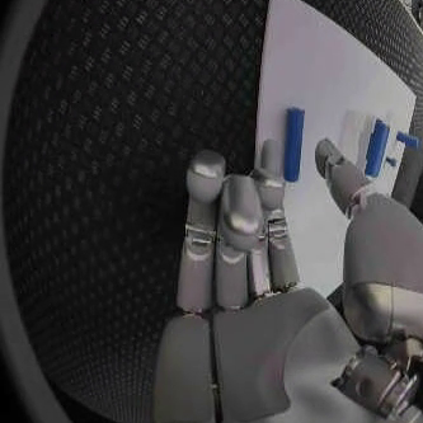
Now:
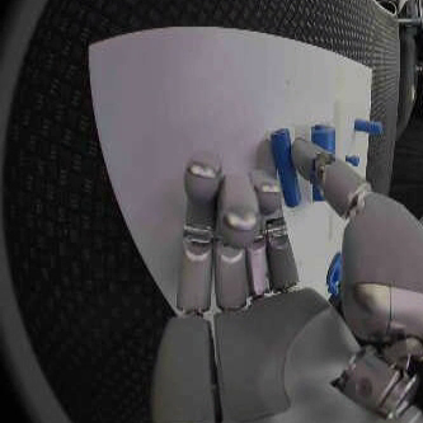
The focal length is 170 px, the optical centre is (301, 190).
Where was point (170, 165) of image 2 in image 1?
[292, 96]
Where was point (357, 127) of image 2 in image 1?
[398, 138]
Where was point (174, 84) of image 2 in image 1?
[308, 48]
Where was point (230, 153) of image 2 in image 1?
[325, 110]
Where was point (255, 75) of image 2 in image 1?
[348, 68]
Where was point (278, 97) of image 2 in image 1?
[357, 89]
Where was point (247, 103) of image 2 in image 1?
[340, 83]
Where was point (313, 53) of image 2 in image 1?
[380, 68]
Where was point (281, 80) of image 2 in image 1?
[360, 78]
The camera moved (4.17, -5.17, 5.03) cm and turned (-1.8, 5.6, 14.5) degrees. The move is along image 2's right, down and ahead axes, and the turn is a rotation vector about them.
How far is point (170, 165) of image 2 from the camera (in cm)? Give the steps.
In image 1: (292, 96)
Lens distortion: too large to triangulate
Depth: about 8.4 cm
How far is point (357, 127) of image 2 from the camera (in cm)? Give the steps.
In image 1: (398, 138)
Lens distortion: too large to triangulate
Depth: about 24.9 cm
